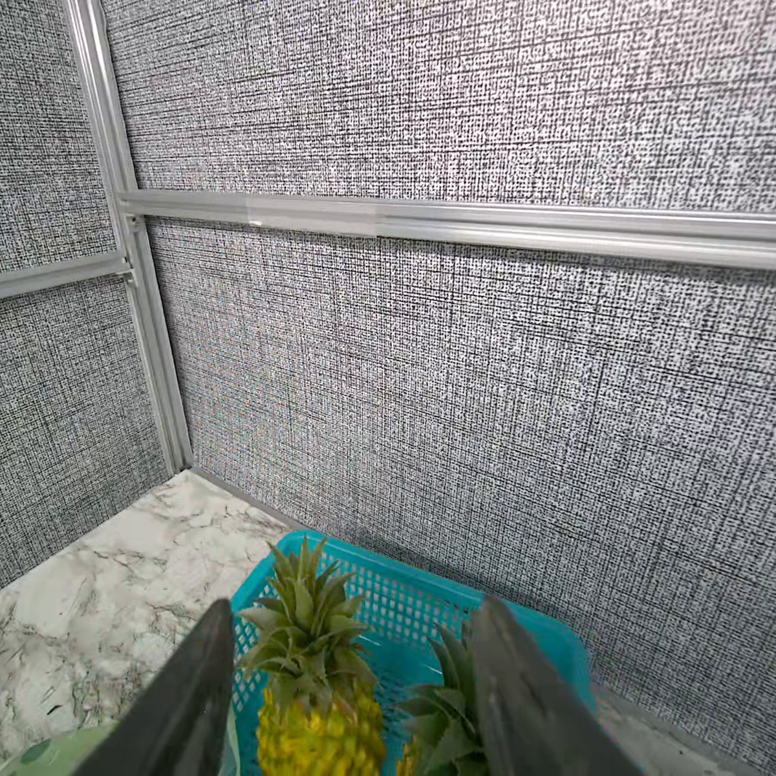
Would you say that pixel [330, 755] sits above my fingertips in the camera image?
No.
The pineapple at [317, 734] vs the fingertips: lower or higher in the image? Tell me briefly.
In the image, the pineapple at [317, 734] appears lower than the fingertips.
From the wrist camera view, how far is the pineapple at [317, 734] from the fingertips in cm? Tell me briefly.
Around 32.4 cm to the pineapple at [317, 734].
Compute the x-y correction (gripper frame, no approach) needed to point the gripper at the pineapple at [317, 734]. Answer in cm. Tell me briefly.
You'd move 3.2 cm left and 29.8 cm down.
